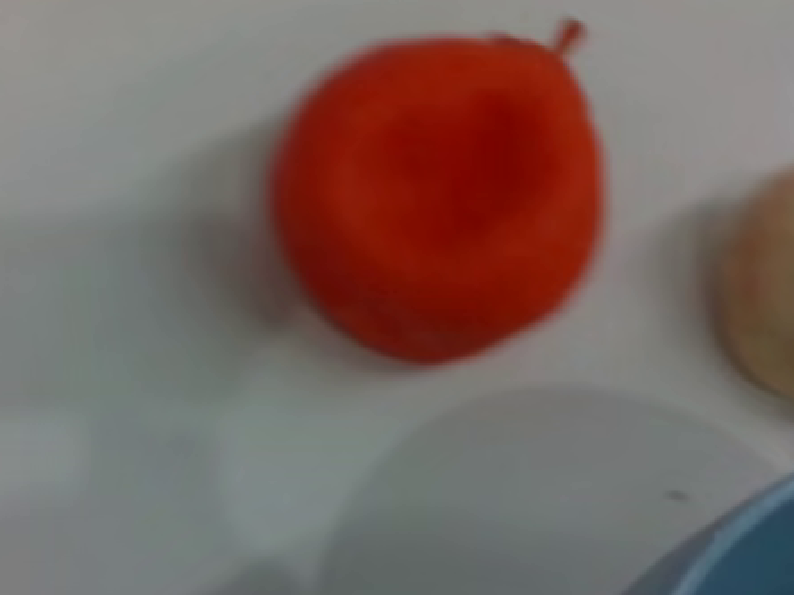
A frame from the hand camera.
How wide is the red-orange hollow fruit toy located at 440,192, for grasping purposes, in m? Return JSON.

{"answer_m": 0.078}

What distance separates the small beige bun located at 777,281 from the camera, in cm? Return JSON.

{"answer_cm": 27.8}

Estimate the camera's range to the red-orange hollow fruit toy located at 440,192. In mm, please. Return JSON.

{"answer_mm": 255}

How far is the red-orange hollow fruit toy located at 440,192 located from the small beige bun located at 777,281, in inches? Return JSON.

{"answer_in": 3.7}

